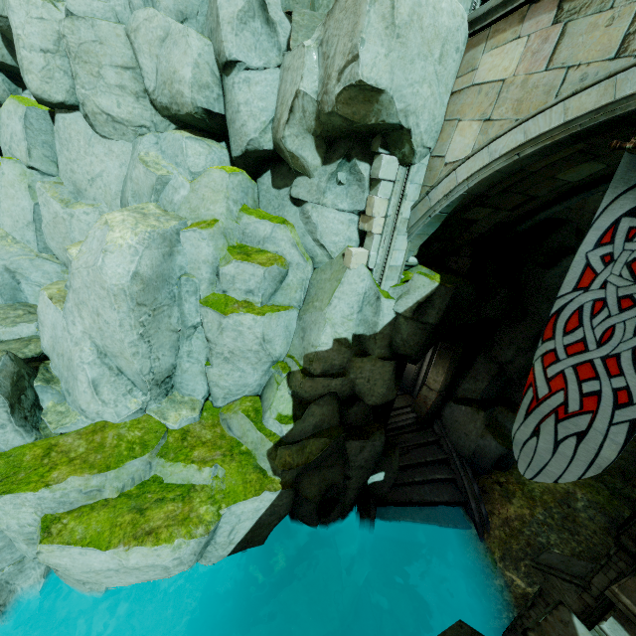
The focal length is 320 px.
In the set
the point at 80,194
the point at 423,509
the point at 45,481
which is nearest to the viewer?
the point at 45,481

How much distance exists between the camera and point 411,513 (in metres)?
10.8

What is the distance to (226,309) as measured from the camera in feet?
27.2

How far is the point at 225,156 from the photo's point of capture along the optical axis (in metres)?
9.20

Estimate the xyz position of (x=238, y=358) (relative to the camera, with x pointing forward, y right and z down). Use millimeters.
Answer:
(8781, -2182, 1111)

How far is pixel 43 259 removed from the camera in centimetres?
1102

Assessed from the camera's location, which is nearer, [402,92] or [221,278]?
[402,92]

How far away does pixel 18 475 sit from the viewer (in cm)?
659

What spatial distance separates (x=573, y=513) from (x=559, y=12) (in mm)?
13880

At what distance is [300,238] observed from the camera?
350 inches

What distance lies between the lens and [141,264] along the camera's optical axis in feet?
23.6

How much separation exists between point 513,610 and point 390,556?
3361mm

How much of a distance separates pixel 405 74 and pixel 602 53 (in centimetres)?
278

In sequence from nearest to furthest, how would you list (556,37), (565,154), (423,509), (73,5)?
(556,37) → (565,154) → (73,5) → (423,509)

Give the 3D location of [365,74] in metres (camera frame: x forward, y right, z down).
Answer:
(5.50, 0.82, -4.22)

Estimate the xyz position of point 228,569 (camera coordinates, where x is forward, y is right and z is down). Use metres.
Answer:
(9.00, -2.55, 7.13)

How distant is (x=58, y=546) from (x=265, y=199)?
944cm

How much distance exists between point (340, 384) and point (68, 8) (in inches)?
460

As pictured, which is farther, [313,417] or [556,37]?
[313,417]

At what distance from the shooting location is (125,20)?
8031mm

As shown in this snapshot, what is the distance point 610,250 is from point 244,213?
7.73m

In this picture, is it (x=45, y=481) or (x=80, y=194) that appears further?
(x=80, y=194)

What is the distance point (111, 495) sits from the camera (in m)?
7.34
